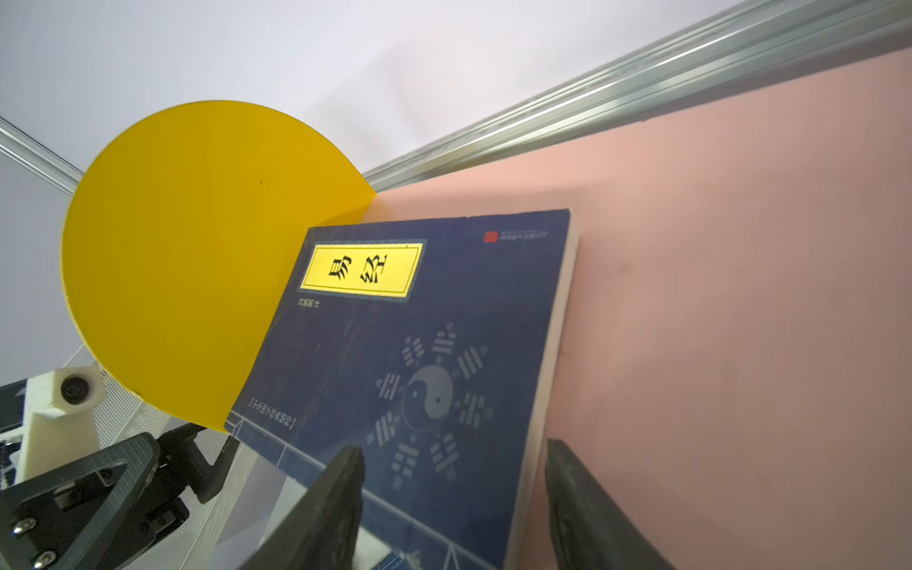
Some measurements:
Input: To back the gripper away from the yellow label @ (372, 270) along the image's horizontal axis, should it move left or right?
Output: right
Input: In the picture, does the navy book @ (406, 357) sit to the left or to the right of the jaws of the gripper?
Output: left
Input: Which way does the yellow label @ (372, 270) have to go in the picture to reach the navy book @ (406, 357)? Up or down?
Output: down
